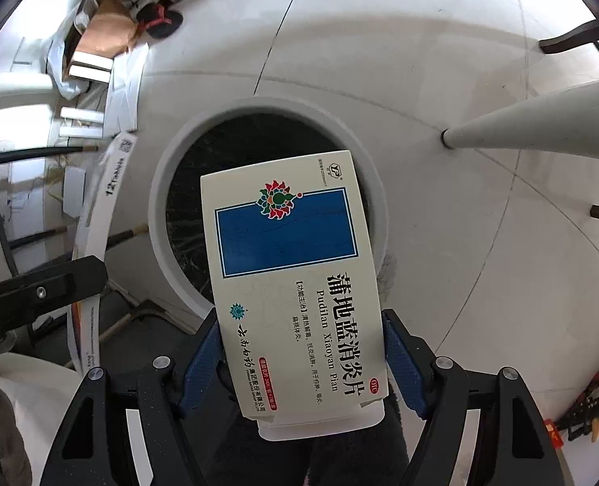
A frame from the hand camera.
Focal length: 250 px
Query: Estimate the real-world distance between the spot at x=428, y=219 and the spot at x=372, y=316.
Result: 44 cm
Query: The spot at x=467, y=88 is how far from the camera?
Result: 36 cm
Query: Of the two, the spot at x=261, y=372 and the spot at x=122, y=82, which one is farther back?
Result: the spot at x=122, y=82
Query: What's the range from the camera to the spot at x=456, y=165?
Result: 42 cm
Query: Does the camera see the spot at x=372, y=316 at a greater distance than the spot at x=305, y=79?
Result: no
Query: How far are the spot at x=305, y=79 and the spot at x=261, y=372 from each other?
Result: 49 cm
